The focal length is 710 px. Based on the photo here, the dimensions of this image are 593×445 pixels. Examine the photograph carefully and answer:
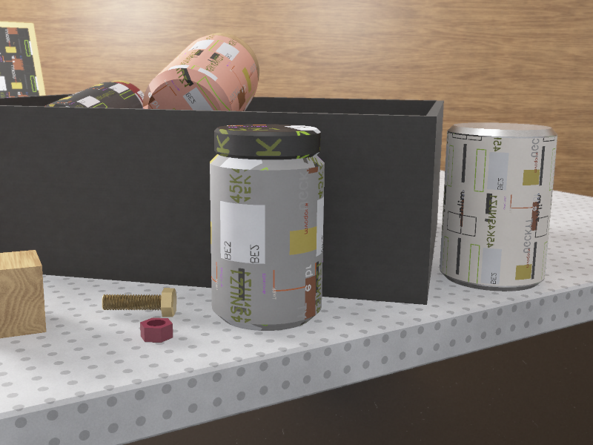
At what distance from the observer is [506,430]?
1622mm

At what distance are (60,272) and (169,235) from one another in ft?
0.296

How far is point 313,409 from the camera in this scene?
171.1 cm

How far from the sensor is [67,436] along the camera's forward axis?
324 millimetres

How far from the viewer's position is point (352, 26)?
112.04 inches

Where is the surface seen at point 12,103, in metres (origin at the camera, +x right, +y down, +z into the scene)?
(-0.252, -0.106, 0.633)

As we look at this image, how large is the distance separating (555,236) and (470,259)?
203 millimetres

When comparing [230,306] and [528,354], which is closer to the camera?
[230,306]

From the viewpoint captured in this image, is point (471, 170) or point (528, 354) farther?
point (528, 354)

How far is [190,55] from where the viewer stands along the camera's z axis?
528 millimetres

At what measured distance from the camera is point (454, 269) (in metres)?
0.499

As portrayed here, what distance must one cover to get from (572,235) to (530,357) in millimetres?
1493

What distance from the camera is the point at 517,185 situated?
0.469m

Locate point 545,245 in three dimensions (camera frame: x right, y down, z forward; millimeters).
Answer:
(173, 16, 494)

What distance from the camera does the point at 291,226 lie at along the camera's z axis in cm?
39.4

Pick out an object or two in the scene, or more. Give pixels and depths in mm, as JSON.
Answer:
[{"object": "bolt", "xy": [143, 302], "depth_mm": 428}, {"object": "jar", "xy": [267, 225], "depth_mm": 390}, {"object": "nut", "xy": [156, 330], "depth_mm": 388}]

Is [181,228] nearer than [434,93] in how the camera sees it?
Yes

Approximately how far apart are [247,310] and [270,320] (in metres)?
0.014
